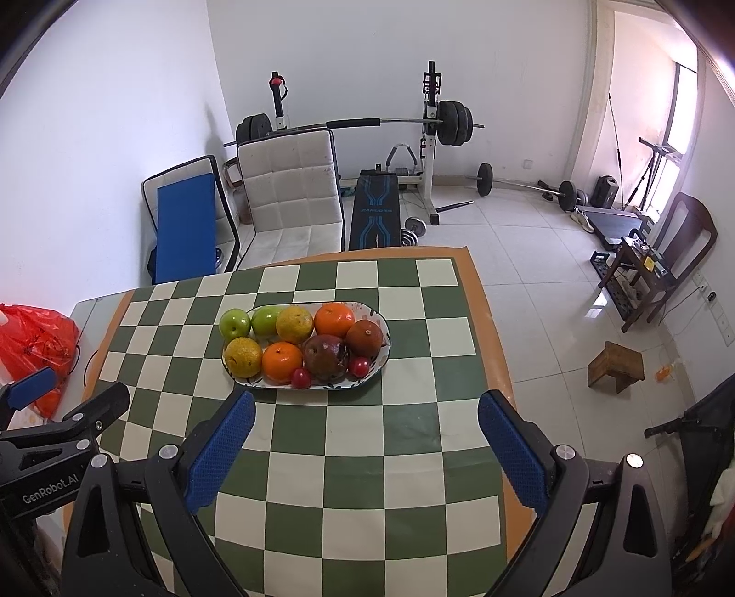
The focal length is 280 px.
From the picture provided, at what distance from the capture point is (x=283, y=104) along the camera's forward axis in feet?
4.833

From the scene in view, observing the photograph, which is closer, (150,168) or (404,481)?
(404,481)

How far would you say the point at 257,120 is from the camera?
1.360m

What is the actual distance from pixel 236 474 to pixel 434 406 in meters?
0.302

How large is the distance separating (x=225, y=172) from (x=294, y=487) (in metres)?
2.020

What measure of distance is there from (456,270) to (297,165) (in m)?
0.785

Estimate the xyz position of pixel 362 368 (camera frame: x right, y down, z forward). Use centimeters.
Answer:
(-0.3, 7.8, 38.7)

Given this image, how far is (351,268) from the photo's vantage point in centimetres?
55.6

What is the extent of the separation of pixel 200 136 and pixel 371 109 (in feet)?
3.841

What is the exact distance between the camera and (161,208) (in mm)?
901

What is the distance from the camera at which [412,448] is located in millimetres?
345

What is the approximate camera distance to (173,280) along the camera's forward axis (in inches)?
37.28

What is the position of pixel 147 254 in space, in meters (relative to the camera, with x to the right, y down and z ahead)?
(-0.989, -0.261, 0.994)

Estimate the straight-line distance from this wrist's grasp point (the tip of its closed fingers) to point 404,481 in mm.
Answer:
268

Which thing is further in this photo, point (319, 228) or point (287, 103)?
point (287, 103)

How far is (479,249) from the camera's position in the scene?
1652 millimetres

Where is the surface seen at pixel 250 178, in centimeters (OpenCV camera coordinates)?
(-46.2, -53.7, 98.9)

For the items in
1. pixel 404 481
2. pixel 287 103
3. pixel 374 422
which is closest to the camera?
pixel 404 481

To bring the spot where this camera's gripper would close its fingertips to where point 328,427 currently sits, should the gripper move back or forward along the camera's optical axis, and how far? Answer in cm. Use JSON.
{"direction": "forward", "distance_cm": 24.0}

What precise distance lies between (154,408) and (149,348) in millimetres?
142

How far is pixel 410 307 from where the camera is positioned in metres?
0.491

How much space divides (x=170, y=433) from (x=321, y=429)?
0.265 meters

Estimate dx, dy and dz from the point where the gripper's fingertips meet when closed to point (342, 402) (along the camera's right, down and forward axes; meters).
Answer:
(-0.034, 0.093, 0.263)

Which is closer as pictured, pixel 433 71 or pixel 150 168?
pixel 150 168

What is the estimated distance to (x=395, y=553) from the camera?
257 mm

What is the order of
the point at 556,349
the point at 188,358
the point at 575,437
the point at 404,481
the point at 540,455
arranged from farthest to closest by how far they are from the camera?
1. the point at 556,349
2. the point at 575,437
3. the point at 188,358
4. the point at 404,481
5. the point at 540,455

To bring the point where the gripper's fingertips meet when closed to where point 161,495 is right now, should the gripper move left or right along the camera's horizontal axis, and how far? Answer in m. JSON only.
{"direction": "left", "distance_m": 0.054}
